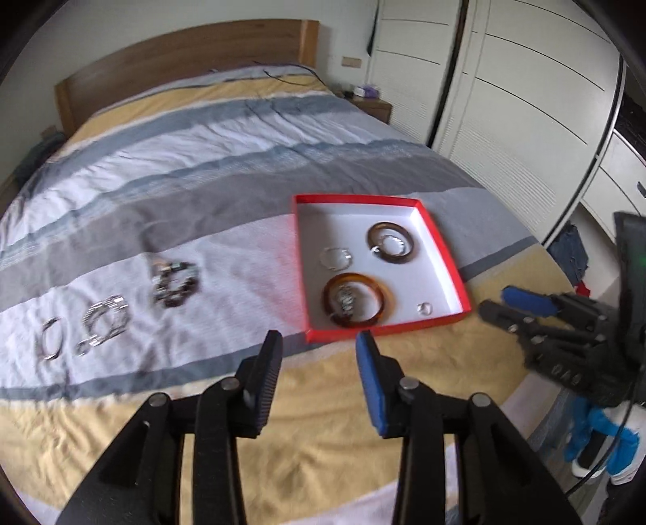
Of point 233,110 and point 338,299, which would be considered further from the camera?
point 233,110

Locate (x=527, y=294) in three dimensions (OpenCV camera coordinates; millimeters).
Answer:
(185, 20, 163)

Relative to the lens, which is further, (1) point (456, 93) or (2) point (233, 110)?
(1) point (456, 93)

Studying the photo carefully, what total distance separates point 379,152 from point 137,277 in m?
0.593

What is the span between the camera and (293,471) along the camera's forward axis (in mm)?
173

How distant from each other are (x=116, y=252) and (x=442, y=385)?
49.4 centimetres

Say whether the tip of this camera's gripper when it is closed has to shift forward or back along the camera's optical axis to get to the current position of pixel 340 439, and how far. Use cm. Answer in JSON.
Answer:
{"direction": "forward", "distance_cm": 6.5}

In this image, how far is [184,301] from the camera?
0.889 ft

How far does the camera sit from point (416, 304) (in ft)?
0.987

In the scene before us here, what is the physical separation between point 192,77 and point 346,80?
1167 millimetres

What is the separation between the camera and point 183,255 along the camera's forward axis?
31.3cm

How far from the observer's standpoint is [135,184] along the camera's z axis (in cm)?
41.5

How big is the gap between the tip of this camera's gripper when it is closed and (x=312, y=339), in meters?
0.123

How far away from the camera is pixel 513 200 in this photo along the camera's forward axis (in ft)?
2.978

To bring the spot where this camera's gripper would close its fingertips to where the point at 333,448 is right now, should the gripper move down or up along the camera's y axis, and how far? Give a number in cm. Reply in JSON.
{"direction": "down", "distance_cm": 13.1}

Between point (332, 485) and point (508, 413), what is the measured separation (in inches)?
8.72

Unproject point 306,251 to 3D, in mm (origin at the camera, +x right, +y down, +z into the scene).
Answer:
(-18, -27, 330)

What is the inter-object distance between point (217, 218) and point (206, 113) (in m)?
0.726

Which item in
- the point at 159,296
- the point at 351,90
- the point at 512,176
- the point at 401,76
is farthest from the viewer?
the point at 351,90

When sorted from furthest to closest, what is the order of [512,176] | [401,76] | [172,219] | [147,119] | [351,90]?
1. [351,90]
2. [401,76]
3. [512,176]
4. [147,119]
5. [172,219]

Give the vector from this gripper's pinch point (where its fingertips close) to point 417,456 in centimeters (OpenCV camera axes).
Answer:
(2.5, 1.1, -8.5)

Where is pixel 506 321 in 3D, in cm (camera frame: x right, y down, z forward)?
(13.6, 3.6, 14.2)

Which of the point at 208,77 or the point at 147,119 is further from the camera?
the point at 208,77

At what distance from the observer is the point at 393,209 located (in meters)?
0.382

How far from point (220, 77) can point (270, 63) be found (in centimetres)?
38.6

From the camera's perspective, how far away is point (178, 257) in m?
0.309

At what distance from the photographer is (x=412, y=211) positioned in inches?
15.28
